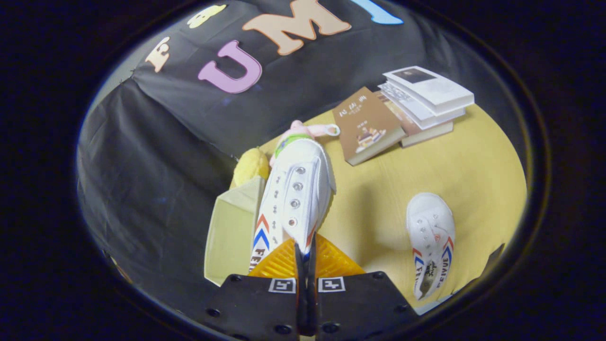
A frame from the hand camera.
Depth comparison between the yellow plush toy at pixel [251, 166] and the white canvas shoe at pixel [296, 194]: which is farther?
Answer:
The yellow plush toy.
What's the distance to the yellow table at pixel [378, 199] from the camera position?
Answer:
About 30.6 cm.
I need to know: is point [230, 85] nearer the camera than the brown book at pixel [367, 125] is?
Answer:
No
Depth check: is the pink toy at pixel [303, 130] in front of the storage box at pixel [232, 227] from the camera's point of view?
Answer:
No
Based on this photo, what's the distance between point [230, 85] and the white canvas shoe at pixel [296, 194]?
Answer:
79.8 cm
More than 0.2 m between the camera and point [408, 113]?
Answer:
Yes
